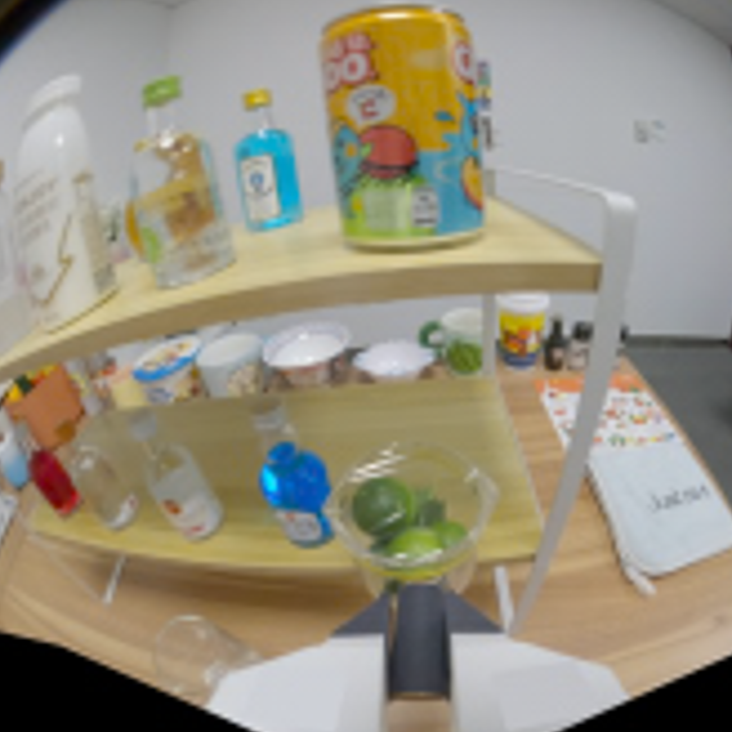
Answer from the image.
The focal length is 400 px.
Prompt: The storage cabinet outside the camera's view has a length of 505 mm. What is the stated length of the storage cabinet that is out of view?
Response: 505 mm

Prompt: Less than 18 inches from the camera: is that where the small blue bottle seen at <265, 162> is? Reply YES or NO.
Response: YES.

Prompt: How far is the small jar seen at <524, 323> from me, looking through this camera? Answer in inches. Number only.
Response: 22.6

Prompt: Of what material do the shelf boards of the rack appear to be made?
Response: Light-coloured wood

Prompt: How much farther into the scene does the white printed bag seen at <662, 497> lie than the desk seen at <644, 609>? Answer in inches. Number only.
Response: 3.5

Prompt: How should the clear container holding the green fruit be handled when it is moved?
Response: Gently, keeping it upright

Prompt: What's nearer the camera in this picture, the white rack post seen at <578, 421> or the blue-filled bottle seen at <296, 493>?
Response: white rack post

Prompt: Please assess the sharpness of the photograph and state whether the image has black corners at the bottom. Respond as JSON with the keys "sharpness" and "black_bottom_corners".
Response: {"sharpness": "blurry", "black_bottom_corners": true}

